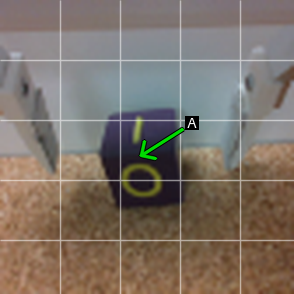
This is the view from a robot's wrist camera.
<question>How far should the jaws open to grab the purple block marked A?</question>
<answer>Roughly 3.3 cm.</answer>
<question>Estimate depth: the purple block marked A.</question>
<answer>Roughly 16.3 cm from the viewpoint.</answer>
